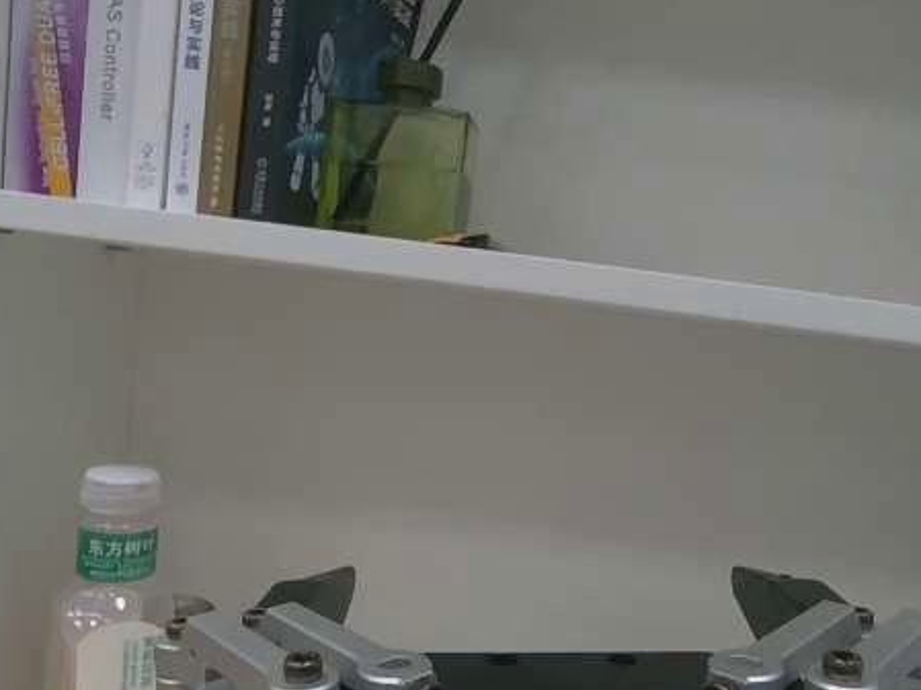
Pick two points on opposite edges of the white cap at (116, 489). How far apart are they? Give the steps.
Physical size ≈ 3.8 cm
Edges: (83, 489), (158, 489)
Size in the image = 158 − 83 = 75 px
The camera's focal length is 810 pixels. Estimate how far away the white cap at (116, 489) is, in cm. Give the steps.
Depth = focal length × physical size / size in the image = 810 × 3.8 / 75 = 41.0 cm
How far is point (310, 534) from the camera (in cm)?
66.0
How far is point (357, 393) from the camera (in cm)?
64.8
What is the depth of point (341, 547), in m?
0.661
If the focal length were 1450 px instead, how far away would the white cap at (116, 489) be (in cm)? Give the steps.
Depth = focal length × physical size / size in the image = 1450 × 3.8 / 75 = 73.5 cm
